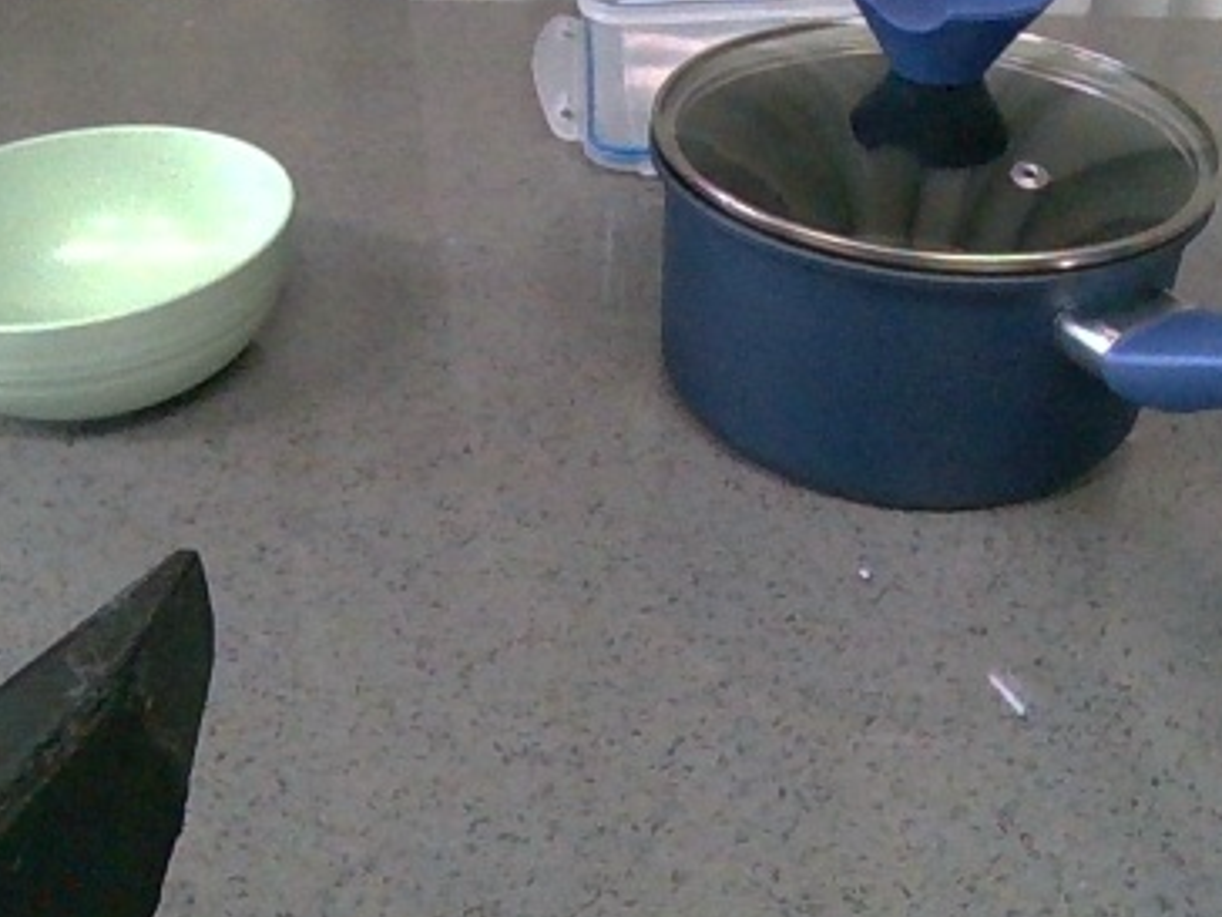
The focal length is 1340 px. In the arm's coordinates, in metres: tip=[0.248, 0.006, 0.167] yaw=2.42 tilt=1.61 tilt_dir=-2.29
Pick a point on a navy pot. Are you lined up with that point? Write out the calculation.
Navy pot: pixel (894, 340)
Going straight down, the gripper lands: below the image
Gap right in the image ≈ 0.061 m
Gap up in the image ≈ 0.233 m
Image right, in the arm's axes = (cos(yaw), sin(yaw)) = (cos(2.42), sin(2.42)) = (-0.751, 0.661)
Image up, in the arm's axes = (-sin(yaw), cos(yaw)) = (-0.661, -0.751)
Move = gap right × image right + gap up × image up = 0.061 × (-0.751, 0.661) + 0.233 × (-0.661, -0.751) = (-0.200, -0.135) m
Target = tip + move = (0.248, 0.006) + (-0.200, -0.135) = (0.048, -0.129) m
Distance to move = √((-0.200)² + (-0.135)²) = 0.241 m
Lined up (within 0.02 m)? 0.241 ≥ 0.02, so no
